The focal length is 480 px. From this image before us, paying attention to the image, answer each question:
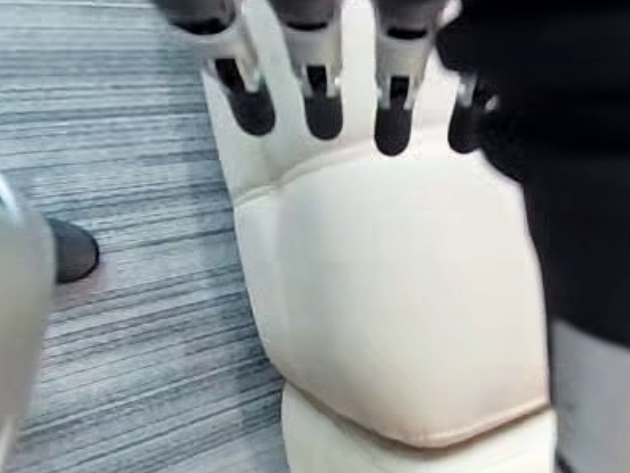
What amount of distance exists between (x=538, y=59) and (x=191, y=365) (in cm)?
60.9

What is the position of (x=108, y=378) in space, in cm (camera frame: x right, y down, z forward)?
(-22.8, 16.0, 57.5)

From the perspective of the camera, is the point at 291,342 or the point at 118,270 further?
the point at 118,270

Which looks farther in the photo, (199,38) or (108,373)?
(108,373)

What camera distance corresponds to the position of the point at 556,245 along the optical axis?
58mm

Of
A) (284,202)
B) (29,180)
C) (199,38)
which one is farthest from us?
(29,180)

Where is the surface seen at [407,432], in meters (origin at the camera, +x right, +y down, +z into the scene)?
(0.063, 0.134, 0.317)

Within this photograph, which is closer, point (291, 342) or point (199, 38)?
point (199, 38)

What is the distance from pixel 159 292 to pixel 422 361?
0.385 meters

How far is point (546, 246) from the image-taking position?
6.0cm

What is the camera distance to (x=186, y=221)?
603 millimetres

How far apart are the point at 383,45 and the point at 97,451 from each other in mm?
585

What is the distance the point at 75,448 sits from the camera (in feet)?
1.835

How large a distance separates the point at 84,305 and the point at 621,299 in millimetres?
596

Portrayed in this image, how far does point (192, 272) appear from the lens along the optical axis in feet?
2.005

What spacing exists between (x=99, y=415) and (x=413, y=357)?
0.415m

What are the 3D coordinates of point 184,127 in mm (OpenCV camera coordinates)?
(-152, -129, 607)

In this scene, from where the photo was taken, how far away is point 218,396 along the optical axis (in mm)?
613

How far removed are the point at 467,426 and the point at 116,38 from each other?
553mm

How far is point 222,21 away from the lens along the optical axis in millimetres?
108

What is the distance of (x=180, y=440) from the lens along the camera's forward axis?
1.957 ft

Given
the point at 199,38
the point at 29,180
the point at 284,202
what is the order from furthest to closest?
the point at 29,180, the point at 284,202, the point at 199,38

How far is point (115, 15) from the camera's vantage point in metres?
0.592
